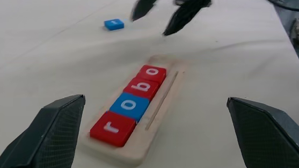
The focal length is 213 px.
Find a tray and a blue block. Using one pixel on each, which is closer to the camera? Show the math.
Tray: at (131, 150), depth ≈ 17.6 cm
Blue block: at (114, 24), depth ≈ 41.3 cm
Comparison: 17.6 < 41.3
Closer: tray
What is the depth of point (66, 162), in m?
0.077
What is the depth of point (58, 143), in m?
0.070
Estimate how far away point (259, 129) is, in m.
0.076
